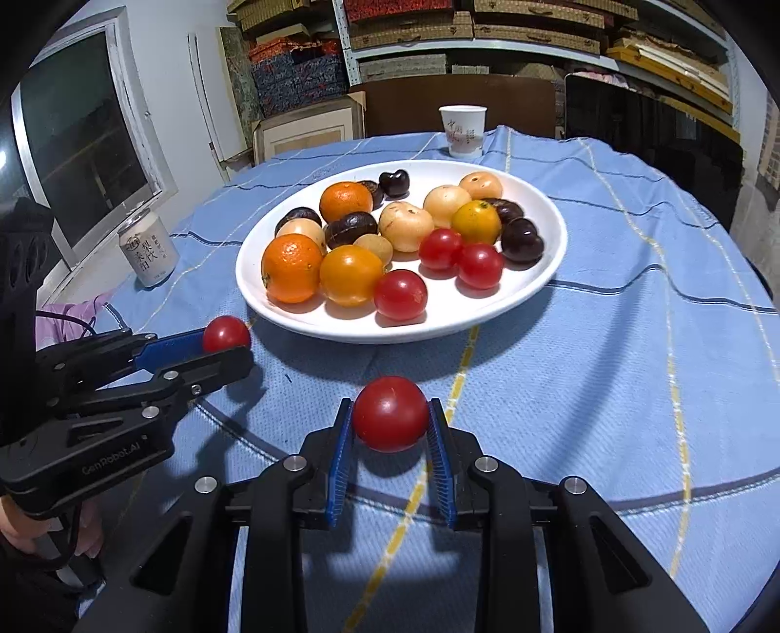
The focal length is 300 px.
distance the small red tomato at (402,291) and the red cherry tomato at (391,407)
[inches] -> about 2.8in
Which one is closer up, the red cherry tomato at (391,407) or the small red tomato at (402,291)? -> the red cherry tomato
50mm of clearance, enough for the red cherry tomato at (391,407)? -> yes
